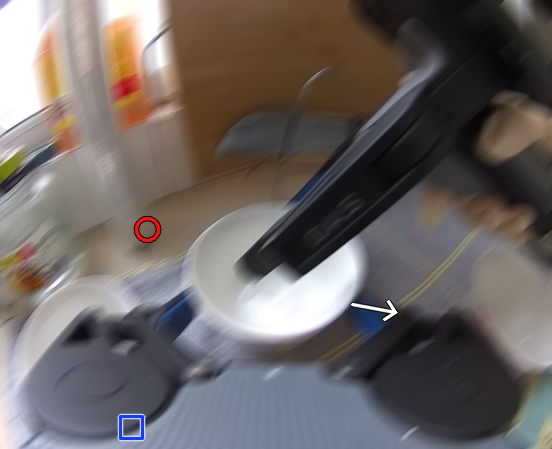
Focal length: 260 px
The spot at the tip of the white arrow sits 10cm from the camera.
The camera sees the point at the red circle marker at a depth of 25cm.
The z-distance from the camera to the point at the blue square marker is 4cm.
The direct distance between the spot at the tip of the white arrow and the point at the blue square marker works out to 10cm.
